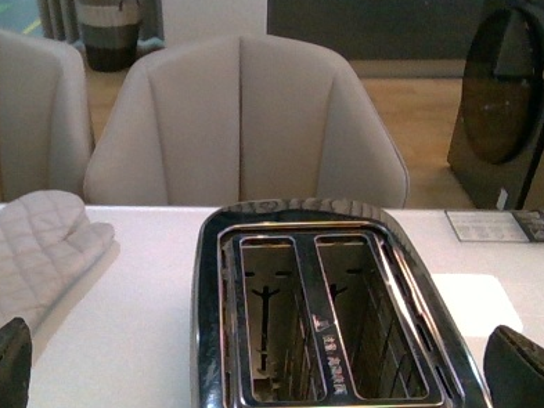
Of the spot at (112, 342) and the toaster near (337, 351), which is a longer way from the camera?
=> spot at (112, 342)
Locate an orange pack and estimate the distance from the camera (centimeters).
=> Not found.
